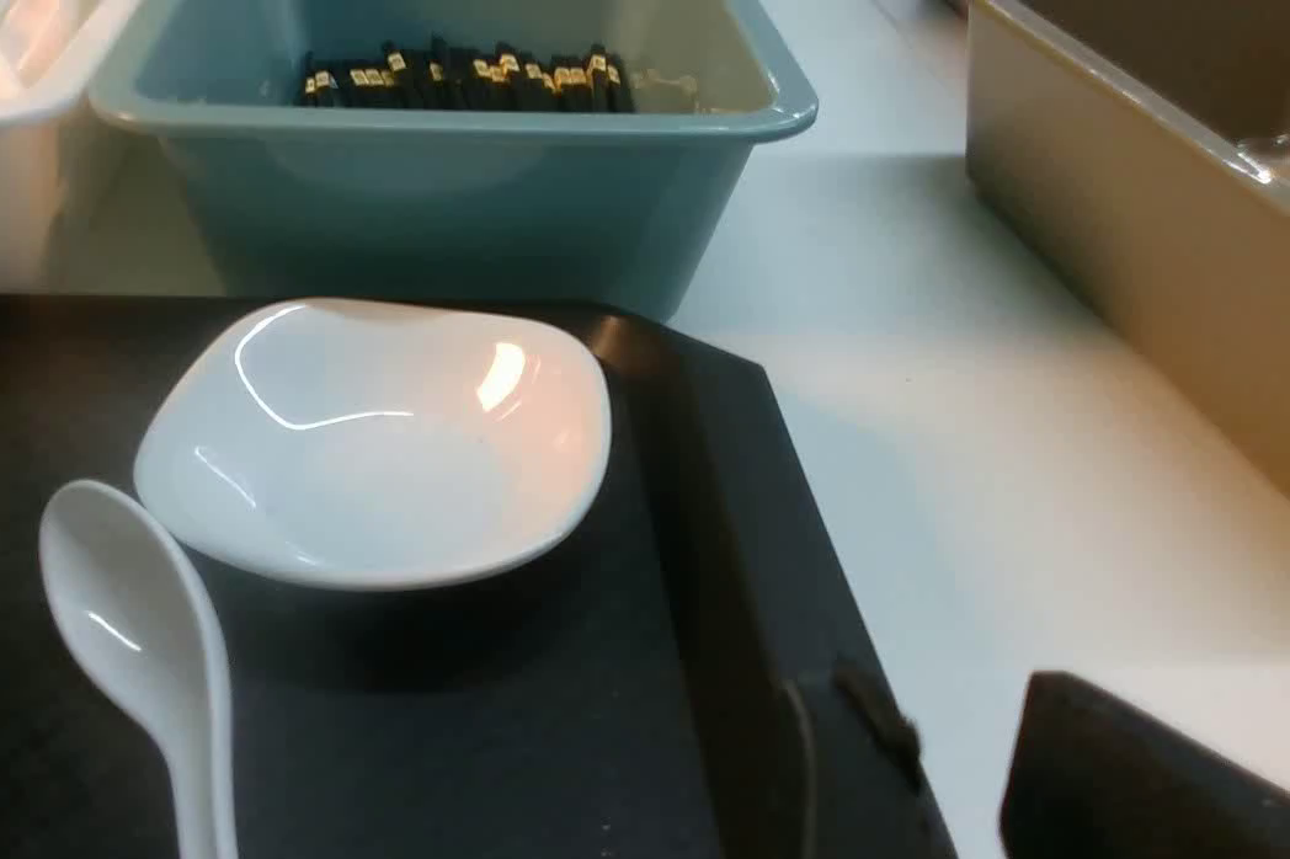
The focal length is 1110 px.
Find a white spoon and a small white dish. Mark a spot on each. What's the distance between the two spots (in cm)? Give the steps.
White spoon: pixel (133, 627), depth ≈ 27.3 cm
Small white dish: pixel (379, 457), depth ≈ 32.9 cm
Difference across the image ≈ 6.7 cm
Depth difference = 32.9 - 27.3 = 5.6 cm
Distance = sqrt(difference across the image^2 + depth difference^2) = sqrt(6.7^2 + 5.6^2) = 8.7 cm
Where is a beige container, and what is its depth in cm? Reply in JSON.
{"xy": [1131, 209], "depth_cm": 38.9}
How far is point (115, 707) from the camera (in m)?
0.26
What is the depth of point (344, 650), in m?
0.27
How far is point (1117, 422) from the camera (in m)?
0.38
